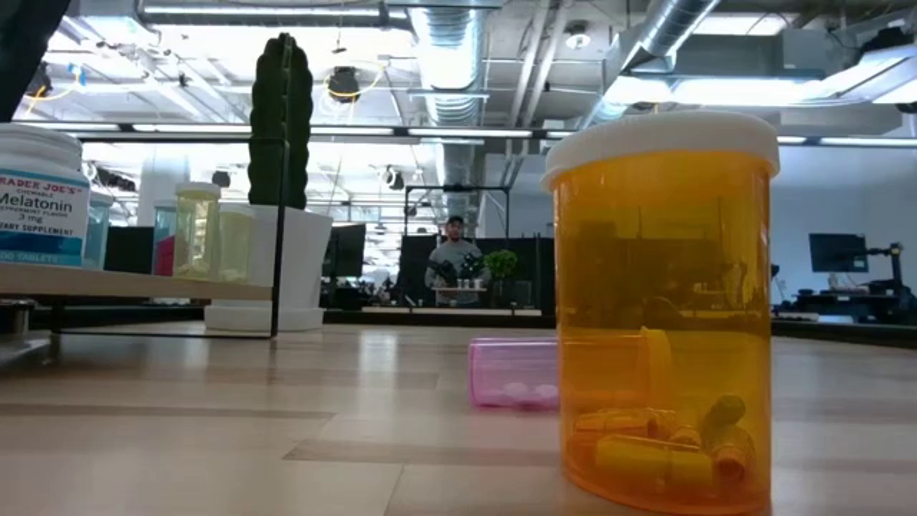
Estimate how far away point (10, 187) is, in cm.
41.1
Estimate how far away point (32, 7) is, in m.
0.390
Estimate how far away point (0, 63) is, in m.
0.381
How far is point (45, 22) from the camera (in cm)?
40.5
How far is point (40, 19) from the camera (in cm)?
40.0
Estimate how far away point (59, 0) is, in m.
0.411
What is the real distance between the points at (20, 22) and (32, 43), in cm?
2.0
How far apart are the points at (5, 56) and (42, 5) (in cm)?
5.5
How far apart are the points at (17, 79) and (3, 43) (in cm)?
3.1
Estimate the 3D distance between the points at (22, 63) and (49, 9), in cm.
5.3
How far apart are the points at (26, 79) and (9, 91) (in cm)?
1.9
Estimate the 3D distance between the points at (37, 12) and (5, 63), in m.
0.053
